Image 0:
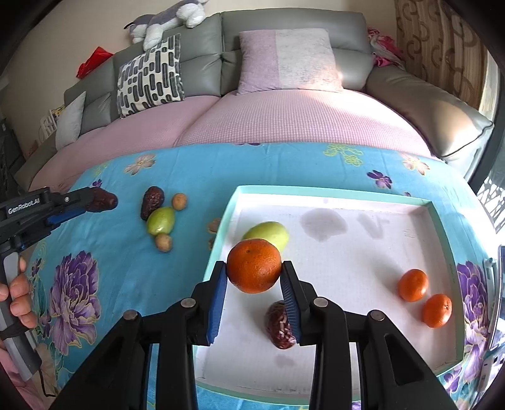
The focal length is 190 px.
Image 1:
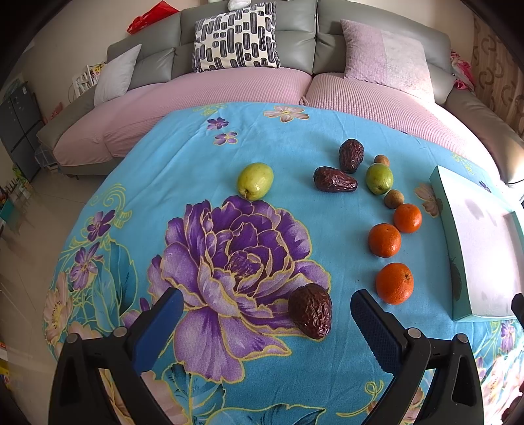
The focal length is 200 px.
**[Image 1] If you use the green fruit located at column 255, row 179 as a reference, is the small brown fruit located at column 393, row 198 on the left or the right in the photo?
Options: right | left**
right

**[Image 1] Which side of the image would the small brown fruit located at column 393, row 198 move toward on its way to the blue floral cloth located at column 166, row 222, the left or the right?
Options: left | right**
left

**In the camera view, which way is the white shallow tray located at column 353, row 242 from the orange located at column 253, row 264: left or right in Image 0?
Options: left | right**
right

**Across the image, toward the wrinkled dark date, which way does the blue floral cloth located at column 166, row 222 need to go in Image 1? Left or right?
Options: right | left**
right

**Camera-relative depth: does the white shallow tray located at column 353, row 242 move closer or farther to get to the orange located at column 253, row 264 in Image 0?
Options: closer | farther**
closer

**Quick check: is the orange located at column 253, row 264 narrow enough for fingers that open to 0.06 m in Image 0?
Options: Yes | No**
Yes

